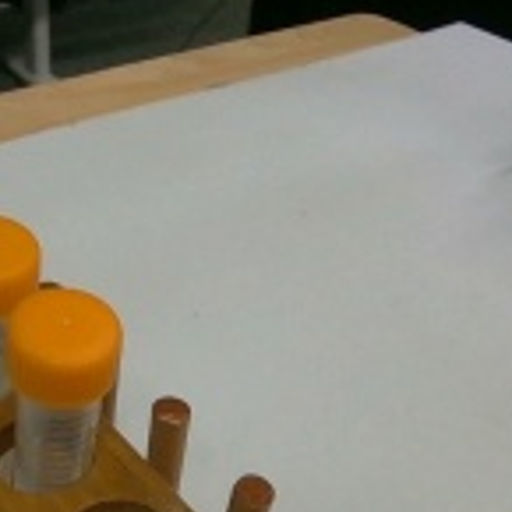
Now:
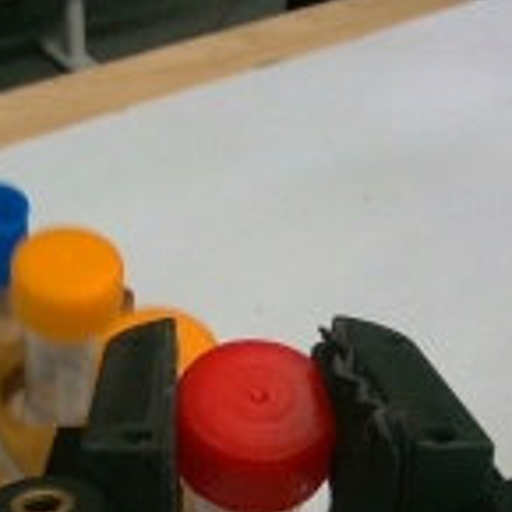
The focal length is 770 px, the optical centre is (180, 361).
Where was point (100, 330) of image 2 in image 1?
[12, 308]
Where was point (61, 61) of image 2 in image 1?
[24, 78]
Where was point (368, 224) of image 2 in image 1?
[305, 239]
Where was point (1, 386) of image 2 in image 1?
out of view
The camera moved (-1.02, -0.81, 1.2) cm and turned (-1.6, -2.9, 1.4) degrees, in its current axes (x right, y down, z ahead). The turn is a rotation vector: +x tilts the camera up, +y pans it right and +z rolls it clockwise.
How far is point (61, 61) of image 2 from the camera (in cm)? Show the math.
In image 1: (24, 78)
Lens distortion: small
With the camera's turn undone = (24, 78) rotated by (1.6, 2.9, -1.4) degrees = (56, 60)
Disparity in x = 56 - 61 = -5 px, too small to triangulate
Depth by eye ≈ 187.4 cm
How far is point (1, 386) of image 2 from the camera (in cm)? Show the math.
In image 1: out of view, so can't triangulate
Depth by eye ≈ 17.5 cm
